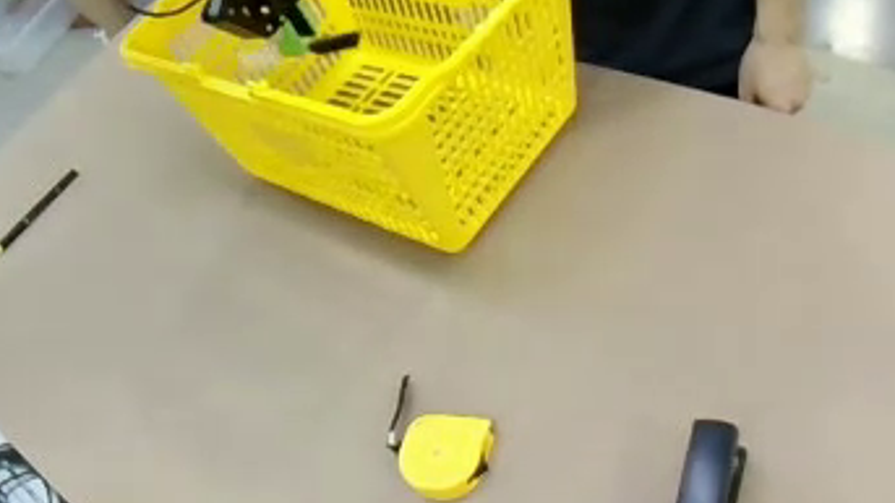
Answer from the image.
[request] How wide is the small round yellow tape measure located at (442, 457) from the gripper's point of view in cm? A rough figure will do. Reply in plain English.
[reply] My estimate is 6 cm.
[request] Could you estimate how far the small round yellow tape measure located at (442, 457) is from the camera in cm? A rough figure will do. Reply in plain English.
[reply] Roughly 63 cm.
